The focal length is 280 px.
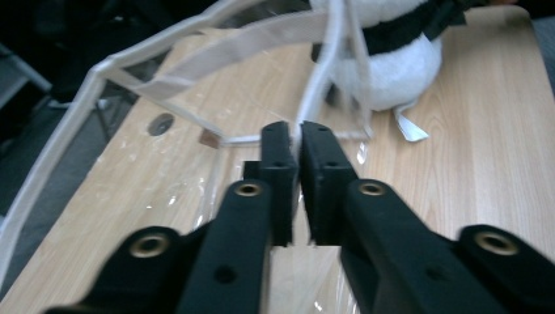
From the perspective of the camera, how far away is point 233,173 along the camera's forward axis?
0.365 m

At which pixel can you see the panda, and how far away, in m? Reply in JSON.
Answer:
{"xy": [393, 72], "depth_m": 0.303}

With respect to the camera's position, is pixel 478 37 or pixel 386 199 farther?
pixel 478 37

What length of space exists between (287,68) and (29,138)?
2.016 metres

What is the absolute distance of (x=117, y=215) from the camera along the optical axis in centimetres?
37.6

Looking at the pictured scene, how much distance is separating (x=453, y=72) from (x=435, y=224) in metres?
0.214

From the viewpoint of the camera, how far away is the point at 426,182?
29.6 cm

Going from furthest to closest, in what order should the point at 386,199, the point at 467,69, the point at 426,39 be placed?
the point at 467,69, the point at 426,39, the point at 386,199

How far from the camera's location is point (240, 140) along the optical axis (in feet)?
1.283

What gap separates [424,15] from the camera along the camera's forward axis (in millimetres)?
288

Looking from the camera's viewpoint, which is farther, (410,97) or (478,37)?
(478,37)

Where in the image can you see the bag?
(262, 35)

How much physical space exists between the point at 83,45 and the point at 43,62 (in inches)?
27.73

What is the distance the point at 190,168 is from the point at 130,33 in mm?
1075

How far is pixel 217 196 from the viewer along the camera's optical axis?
1.151 feet

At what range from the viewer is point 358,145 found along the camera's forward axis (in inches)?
13.42

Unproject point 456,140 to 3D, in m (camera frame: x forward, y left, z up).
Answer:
(0.313, -0.200, 0.018)

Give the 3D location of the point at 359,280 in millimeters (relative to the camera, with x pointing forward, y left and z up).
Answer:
(74, -22, -33)

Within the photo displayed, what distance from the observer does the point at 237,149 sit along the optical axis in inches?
15.21
